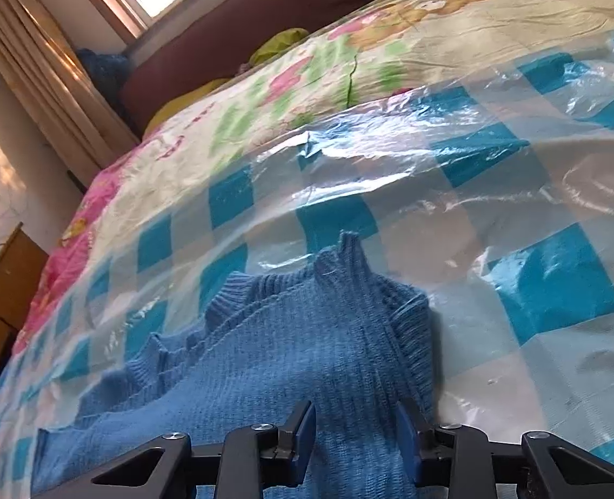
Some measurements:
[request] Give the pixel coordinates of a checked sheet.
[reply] (598, 240)
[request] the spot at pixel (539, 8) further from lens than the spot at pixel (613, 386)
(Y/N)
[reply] Y
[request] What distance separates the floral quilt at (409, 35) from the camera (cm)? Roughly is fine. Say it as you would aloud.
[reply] fifty-two centimetres
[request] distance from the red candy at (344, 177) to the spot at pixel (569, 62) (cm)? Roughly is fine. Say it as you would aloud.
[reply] not in frame
